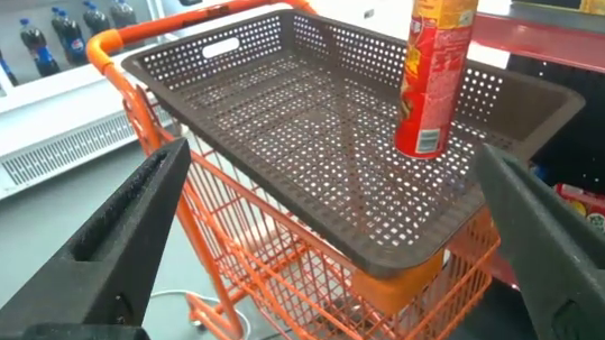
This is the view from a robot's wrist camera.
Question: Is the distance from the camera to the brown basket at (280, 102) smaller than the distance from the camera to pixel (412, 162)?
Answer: No.

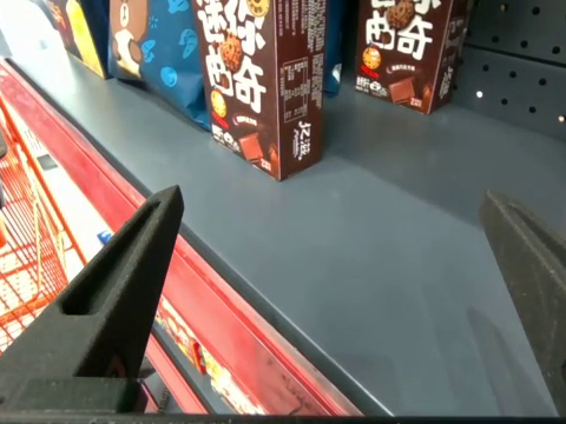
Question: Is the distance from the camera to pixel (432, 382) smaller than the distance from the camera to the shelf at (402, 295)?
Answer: Yes.

